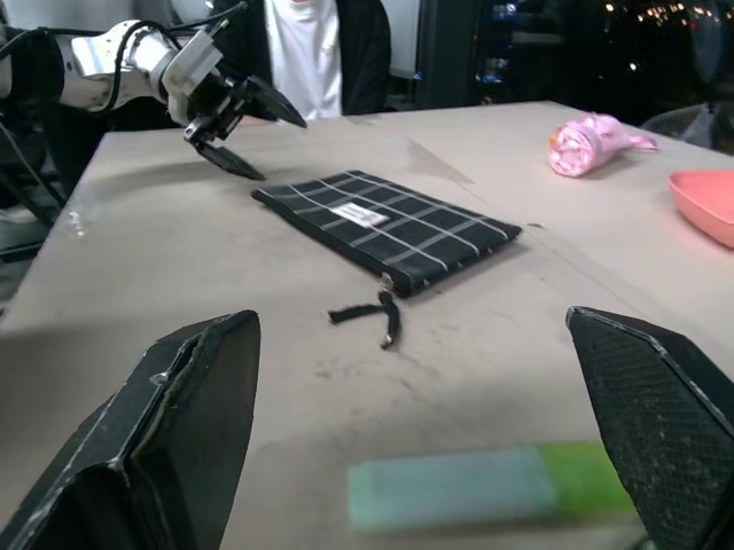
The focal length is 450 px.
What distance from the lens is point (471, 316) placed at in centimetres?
28.4

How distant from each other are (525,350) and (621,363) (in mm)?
185

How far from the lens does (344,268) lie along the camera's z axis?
0.334 m

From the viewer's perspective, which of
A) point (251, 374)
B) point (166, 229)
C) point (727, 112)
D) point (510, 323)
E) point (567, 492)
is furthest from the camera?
point (727, 112)

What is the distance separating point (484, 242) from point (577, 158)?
0.776 feet

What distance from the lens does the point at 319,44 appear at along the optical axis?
3.008 feet

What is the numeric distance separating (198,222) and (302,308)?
0.170m

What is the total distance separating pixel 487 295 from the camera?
0.305m

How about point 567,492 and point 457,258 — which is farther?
point 457,258

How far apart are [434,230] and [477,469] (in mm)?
205

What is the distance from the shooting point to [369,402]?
225mm

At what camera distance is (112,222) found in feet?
1.322

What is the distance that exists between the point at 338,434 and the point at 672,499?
0.157 metres

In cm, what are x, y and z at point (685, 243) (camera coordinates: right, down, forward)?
(26.7, -2.9, 36.8)

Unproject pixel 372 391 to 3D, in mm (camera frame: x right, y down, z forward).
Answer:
(6, 58, 231)

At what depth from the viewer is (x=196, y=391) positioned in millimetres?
66

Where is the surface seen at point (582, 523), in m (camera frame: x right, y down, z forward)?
(0.083, 0.091, 0.167)

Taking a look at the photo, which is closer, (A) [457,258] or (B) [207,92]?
(A) [457,258]

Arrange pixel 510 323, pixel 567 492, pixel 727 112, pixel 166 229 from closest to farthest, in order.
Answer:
1. pixel 567 492
2. pixel 510 323
3. pixel 166 229
4. pixel 727 112

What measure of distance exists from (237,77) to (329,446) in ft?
1.220

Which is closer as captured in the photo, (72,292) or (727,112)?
(72,292)

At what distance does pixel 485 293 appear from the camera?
0.306 meters

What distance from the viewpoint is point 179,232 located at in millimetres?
389
